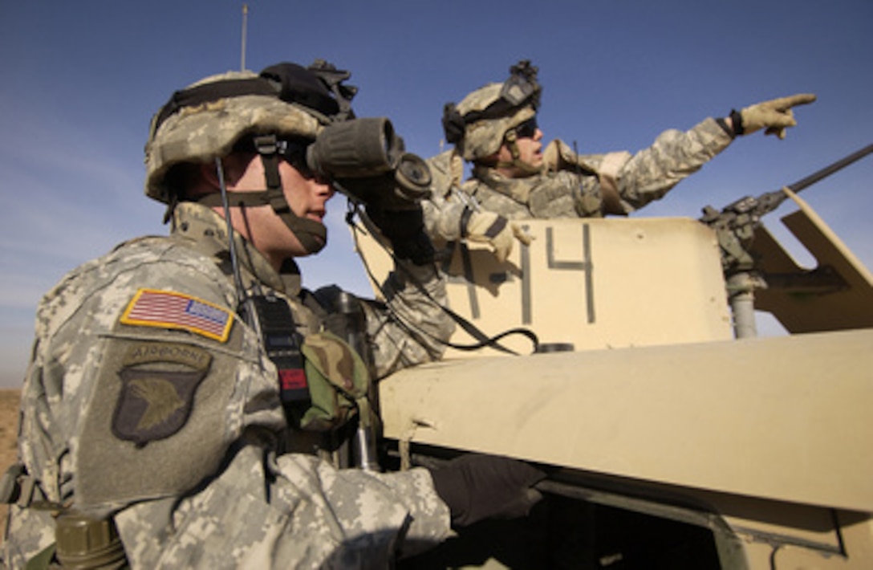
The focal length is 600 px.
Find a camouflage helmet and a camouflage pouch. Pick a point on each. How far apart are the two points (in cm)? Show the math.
Camouflage helmet: pixel (241, 114), depth ≈ 81.3 cm
Camouflage pouch: pixel (334, 383), depth ≈ 74.9 cm
Difference across the image ≈ 38.0 cm
Depth difference = 81.3 − 74.9 = 6.4 cm
Distance = √(difference across the image² + depth difference²) = √(38.0² + 6.4²) = 38.5 cm
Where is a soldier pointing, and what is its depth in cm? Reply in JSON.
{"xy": [567, 173], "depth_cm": 163.8}
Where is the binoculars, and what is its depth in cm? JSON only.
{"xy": [369, 164], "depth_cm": 79.2}
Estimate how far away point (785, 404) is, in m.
0.45
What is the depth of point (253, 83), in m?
0.88
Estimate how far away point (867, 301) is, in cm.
120.6
